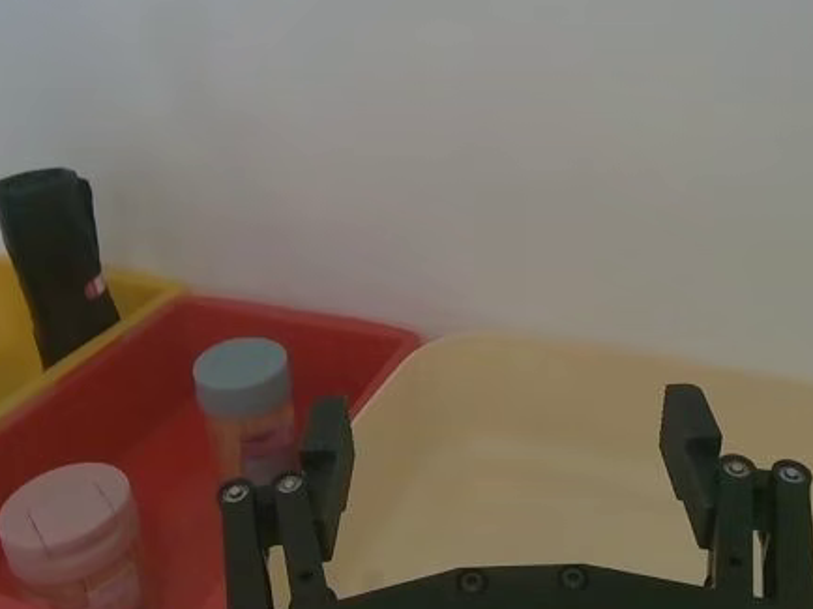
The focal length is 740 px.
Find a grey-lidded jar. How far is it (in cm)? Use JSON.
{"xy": [242, 373], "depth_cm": 38.6}
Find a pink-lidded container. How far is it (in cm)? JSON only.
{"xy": [68, 527], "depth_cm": 28.9}
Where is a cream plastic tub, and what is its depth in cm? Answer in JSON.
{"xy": [508, 448], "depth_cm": 44.6}
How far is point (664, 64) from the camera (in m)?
0.354
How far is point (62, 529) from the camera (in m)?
0.288
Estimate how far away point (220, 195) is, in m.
0.483
